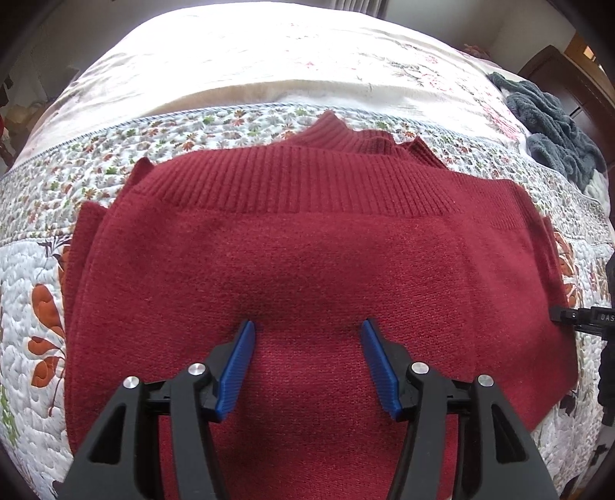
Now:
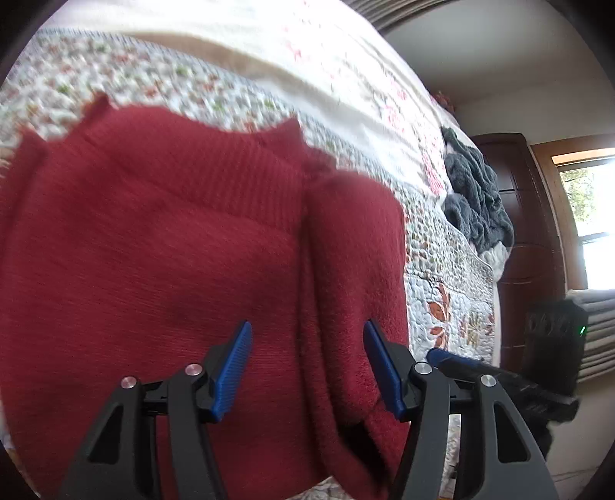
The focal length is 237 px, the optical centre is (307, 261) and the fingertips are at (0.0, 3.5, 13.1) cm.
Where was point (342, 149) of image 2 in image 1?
[396, 125]
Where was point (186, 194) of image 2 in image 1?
[238, 207]
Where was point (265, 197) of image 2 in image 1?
[324, 187]
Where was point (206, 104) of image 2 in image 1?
[242, 134]
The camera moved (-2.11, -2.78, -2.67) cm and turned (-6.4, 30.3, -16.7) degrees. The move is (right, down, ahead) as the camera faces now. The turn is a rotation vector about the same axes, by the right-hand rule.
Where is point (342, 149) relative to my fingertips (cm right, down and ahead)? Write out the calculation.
In image 1: (396, 125)
Lens distortion: too large to triangulate
Depth ~ 28.4 cm
Right of the camera ~ 4.6 cm
Down from the camera ~ -14.8 cm
From the fingertips = (right, down, depth) - fingertips = (4.6, -14.8, 28.4) - (0.0, 3.5, 13.1) = (4.6, -18.3, 15.3) cm
Between the fingers? no
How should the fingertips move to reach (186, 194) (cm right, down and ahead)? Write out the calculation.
In image 1: (238, 207)
Lens distortion: too large to triangulate
Depth ~ 12.5 cm
Right of the camera ~ -7.3 cm
Down from the camera ~ -4.0 cm
From the fingertips = (right, down, depth) - fingertips = (-7.3, -4.0, 12.5) - (0.0, 3.5, 13.1) = (-7.3, -7.5, -0.6) cm
Between the fingers? no
